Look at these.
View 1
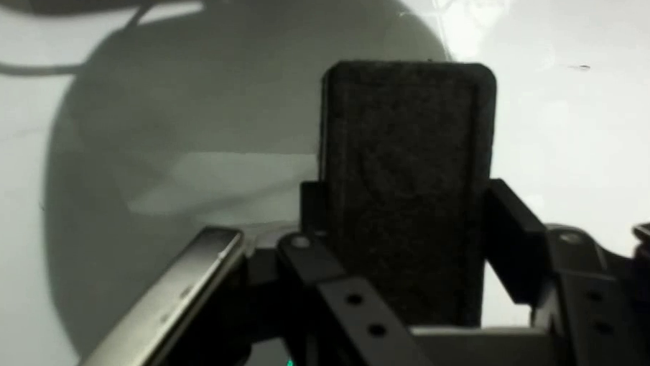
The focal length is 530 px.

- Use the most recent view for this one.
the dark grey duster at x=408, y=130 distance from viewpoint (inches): 6.7
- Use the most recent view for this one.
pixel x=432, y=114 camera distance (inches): 6.7
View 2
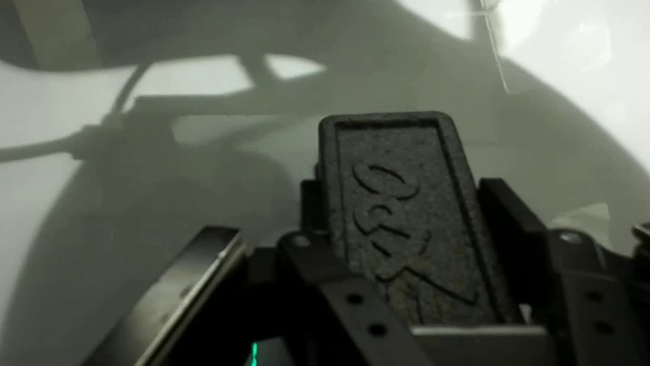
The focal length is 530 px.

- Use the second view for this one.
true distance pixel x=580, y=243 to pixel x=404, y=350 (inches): 2.6
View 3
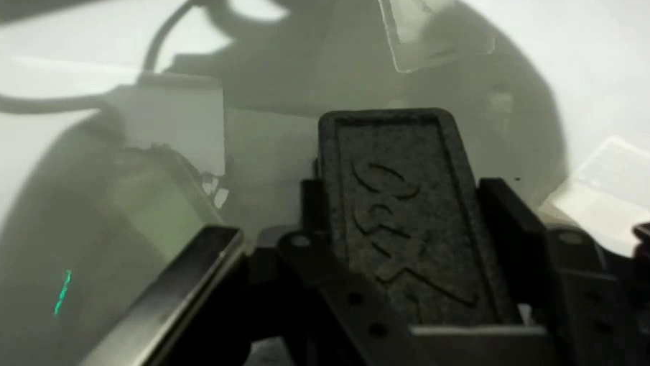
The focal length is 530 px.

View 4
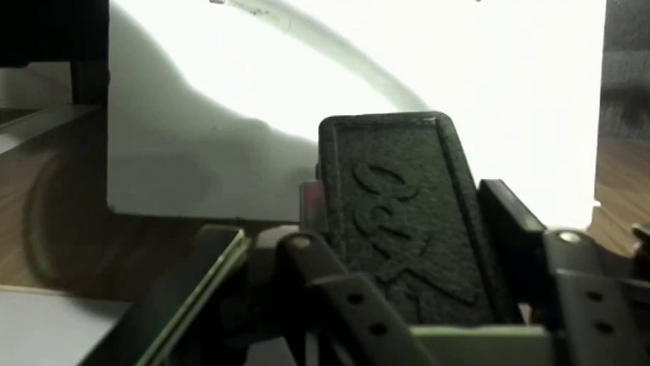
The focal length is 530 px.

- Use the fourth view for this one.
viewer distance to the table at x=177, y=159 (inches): 13.7
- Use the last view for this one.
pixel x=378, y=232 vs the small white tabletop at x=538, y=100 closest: pixel x=378, y=232
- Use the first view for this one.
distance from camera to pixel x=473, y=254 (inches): 6.7
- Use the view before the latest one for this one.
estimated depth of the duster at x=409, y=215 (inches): 6.2
